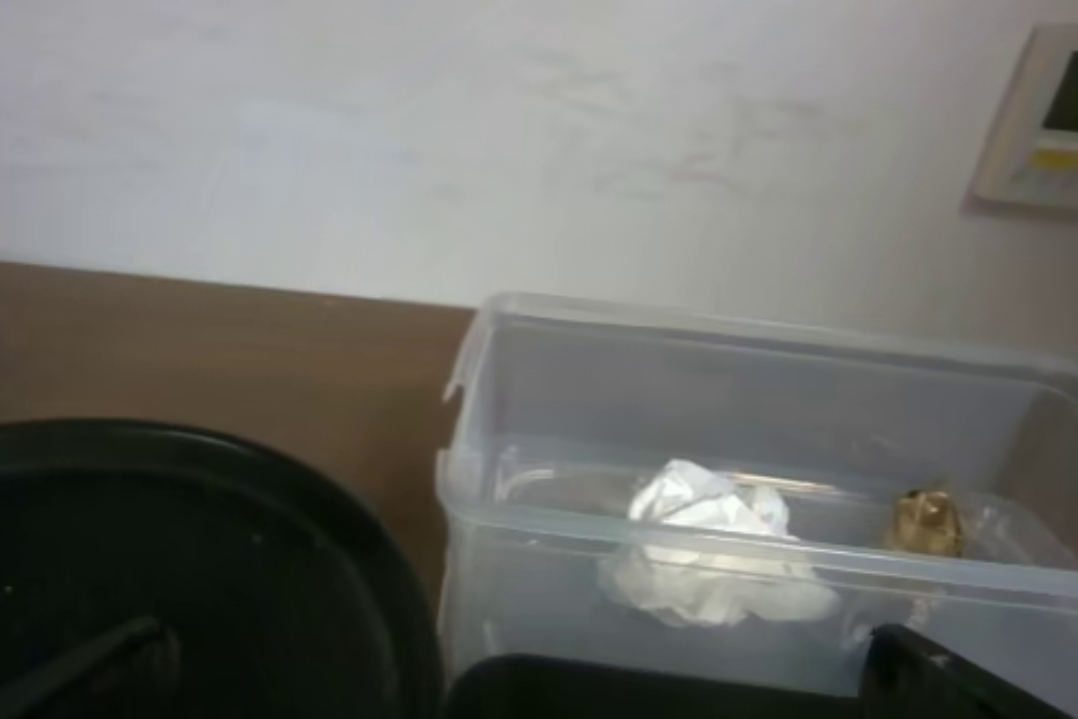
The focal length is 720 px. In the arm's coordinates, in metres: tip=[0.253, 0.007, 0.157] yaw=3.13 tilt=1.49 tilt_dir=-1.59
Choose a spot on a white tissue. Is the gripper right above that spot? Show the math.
White tissue: at (702, 587)
Spot straight below the gripper: below the image
Error right in the image ~ 0.068 m
Error up in the image ~ 0.107 m
Image right, in the arm's axes = (cos(yaw), sin(yaw)) = (cos(3.13), sin(3.13)) = (-1.000, 0.012)
Image up, in the arm's axes = (-sin(yaw), cos(yaw)) = (-0.012, -1.000)
Move = error right * image right + error up * image up = 0.068 * (-1.000, 0.012) + 0.107 * (-0.012, -1.000) = (-0.069, -0.106) m
New position = tip + move = (0.253, 0.007) + (-0.069, -0.106) = (0.184, -0.099) m
Distance to move = sqrt((-0.069)**2 + (-0.106)**2) = 0.126 m
Lined up (within 0.02 m)? 0.126 >= 0.02, so no
